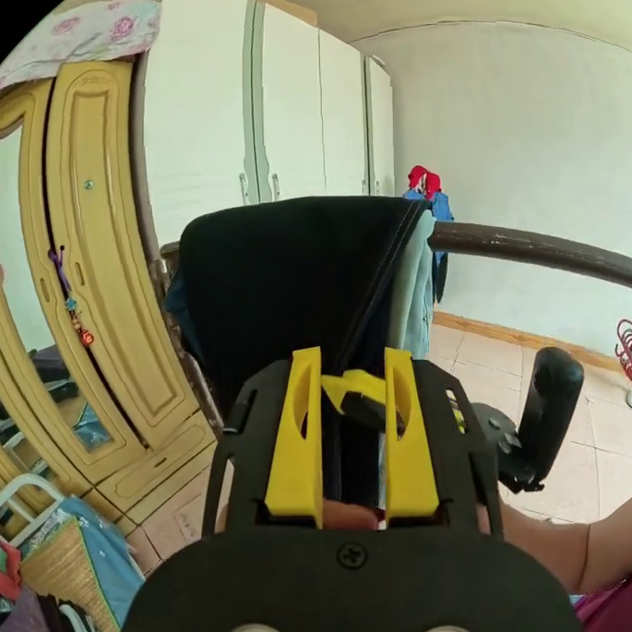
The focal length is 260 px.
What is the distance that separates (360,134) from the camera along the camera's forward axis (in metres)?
2.494

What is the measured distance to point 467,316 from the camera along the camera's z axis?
142.55 inches

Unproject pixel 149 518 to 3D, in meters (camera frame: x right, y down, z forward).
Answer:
(-1.476, 1.554, 1.494)

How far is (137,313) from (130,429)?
0.777 metres

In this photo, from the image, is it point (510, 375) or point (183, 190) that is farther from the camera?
point (510, 375)

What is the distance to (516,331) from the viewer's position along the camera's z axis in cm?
316.8

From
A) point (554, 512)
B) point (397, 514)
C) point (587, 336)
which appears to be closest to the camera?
point (397, 514)

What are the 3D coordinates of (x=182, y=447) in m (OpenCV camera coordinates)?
(-1.099, 0.984, 1.761)

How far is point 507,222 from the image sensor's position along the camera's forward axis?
2643 millimetres

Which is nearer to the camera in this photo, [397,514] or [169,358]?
[397,514]

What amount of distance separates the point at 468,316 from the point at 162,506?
448.2 centimetres

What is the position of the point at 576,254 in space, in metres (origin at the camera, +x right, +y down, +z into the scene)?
(0.327, -0.099, 0.226)

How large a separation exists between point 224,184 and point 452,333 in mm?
3521

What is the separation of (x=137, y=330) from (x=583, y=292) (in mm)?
4659

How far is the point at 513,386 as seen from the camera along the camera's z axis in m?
2.441

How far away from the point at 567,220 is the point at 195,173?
3.733 meters

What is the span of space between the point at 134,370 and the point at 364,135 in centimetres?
308.1

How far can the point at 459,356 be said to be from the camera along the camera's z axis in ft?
10.073

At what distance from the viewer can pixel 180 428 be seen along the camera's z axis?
5.713 feet

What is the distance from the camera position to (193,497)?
65.10 inches

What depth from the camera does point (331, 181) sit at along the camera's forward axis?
7.757 feet

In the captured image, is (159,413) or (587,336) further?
(587,336)

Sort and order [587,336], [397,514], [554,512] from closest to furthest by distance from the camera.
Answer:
[397,514] → [554,512] → [587,336]
